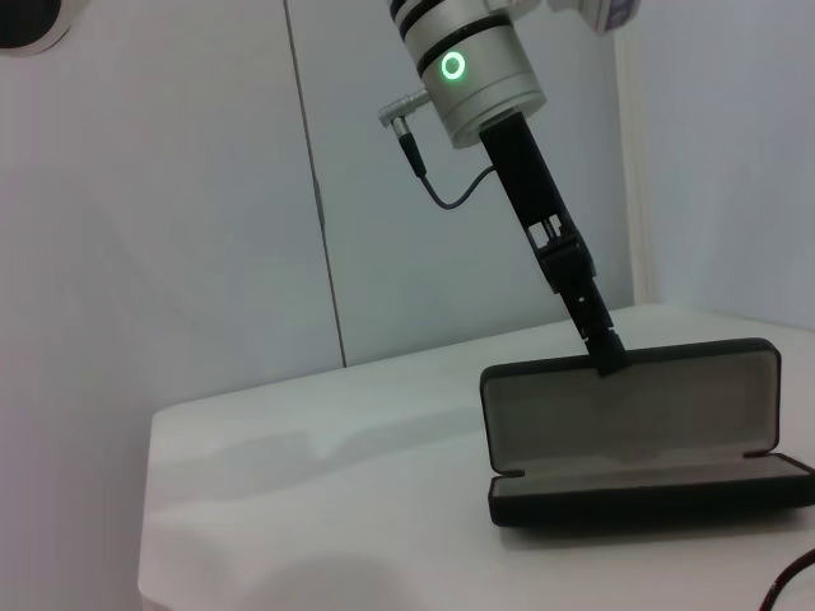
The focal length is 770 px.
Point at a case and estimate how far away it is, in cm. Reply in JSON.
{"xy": [671, 435], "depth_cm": 42.7}
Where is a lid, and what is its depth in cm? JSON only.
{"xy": [694, 404], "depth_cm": 41.9}
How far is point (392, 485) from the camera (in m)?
0.50
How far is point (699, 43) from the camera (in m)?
0.75
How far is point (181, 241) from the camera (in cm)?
74.3
